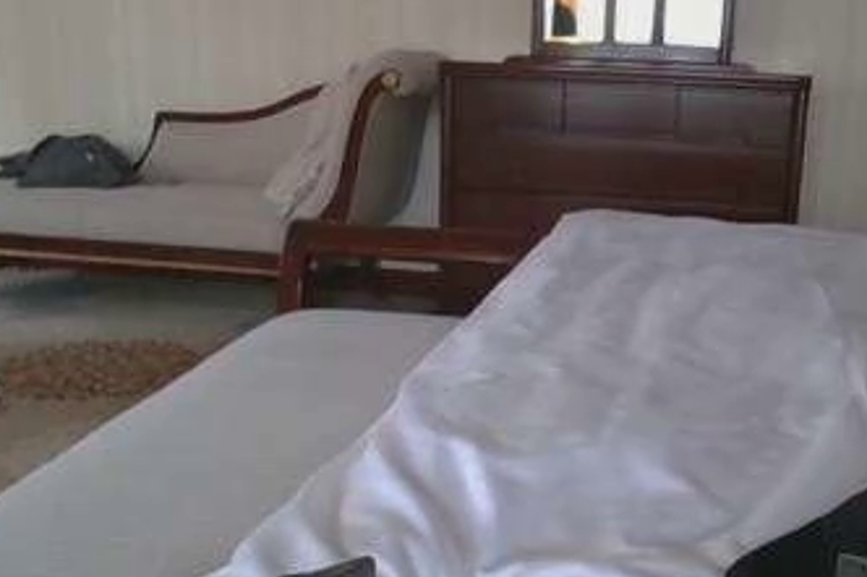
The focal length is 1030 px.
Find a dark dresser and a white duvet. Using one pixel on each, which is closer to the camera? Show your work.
Dark dresser: pixel (544, 134), depth ≈ 324.6 cm
White duvet: pixel (672, 387), depth ≈ 90.0 cm
Comparison: 90.0 < 324.6
Answer: white duvet
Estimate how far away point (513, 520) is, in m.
0.652
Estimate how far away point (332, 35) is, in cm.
368.9
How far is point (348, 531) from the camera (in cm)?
61.4
